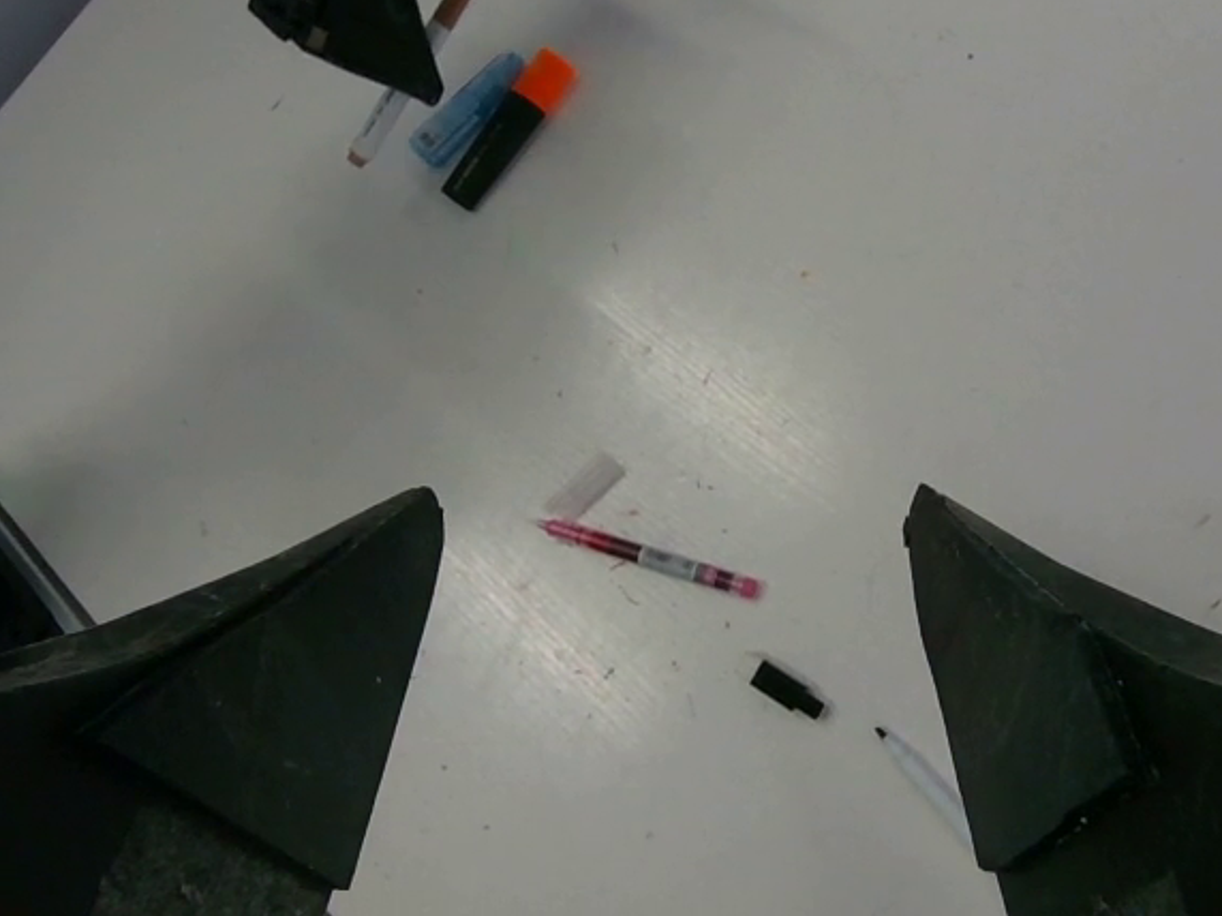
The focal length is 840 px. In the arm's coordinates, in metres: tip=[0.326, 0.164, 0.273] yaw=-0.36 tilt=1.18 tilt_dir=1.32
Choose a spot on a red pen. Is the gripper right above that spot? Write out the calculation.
Red pen: at (747, 587)
Where the gripper would land: (828, 601)
Gap right in the image ≈ -0.038 m
Gap up in the image ≈ 0.006 m
Image right, in the arm's axes = (cos(yaw), sin(yaw)) = (cos(-0.36), sin(-0.36)) = (0.936, -0.352)
Image up, in the arm's axes = (-sin(yaw), cos(yaw)) = (0.352, 0.936)
Move = gap right × image right + gap up × image up = -0.038 × (0.936, -0.352) + 0.006 × (0.352, 0.936) = (-0.033, 0.019) m
Goal = tip + move = (0.326, 0.164) + (-0.033, 0.019) = (0.293, 0.183) m
Length of the move = √((-0.033)² + 0.019²) = 0.038 m
Lined up (within 0.02 m)? 0.038 ≥ 0.02, so no
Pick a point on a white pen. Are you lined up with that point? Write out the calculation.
White pen: at (390, 105)
Where the gripper would land: (828, 601)
Gap right in the image ≈ -0.225 m
Gap up in the image ≈ 0.266 m
Image right, in the arm's axes = (cos(yaw), sin(yaw)) = (cos(-0.36), sin(-0.36)) = (0.936, -0.352)
Image up, in the arm's axes = (-sin(yaw), cos(yaw)) = (0.352, 0.936)
Move = gap right × image right + gap up × image up = -0.225 × (0.936, -0.352) + 0.266 × (0.352, 0.936) = (-0.117, 0.328) m
Goal = tip + move = (0.326, 0.164) + (-0.117, 0.328) = (0.209, 0.492) m
Length of the move = √((-0.117)² + 0.328²) = 0.348 m
Lined up (within 0.02 m)? 0.348 ≥ 0.02, so no
